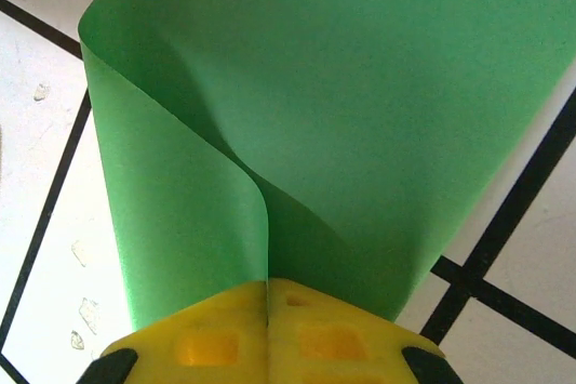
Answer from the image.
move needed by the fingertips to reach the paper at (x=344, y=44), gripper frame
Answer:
1.6 centimetres right, then 5.2 centimetres up, then 1.9 centimetres forward
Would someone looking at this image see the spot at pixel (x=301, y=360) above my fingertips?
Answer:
no
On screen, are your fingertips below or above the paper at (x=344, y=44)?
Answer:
below
